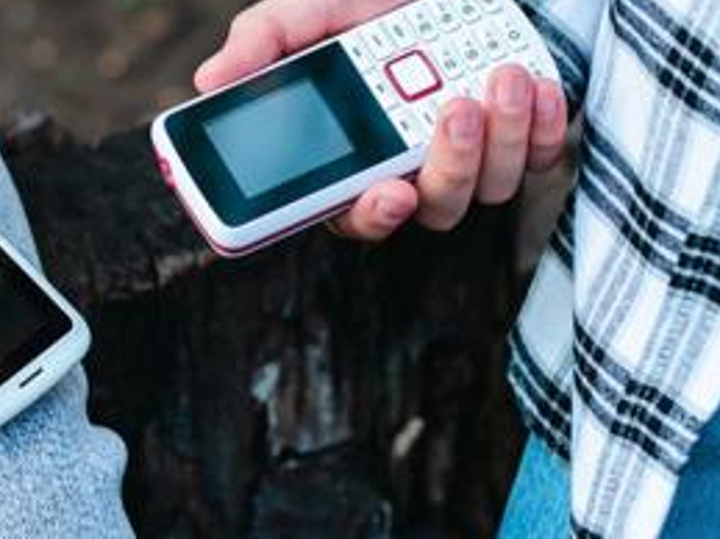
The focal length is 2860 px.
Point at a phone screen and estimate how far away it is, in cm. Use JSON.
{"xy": [282, 134], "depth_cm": 79.2}
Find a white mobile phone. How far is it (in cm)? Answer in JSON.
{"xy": [337, 115], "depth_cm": 79.8}
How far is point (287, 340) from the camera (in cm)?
93.7
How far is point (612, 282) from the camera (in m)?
0.759
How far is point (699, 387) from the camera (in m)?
0.741
